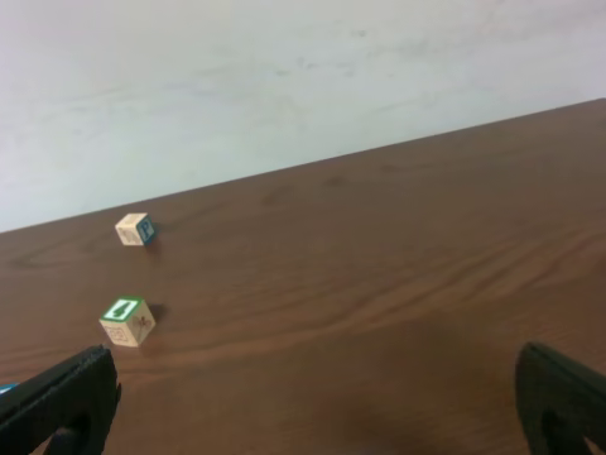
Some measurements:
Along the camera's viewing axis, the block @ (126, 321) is 34 cm out.
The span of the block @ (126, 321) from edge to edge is 4 cm.
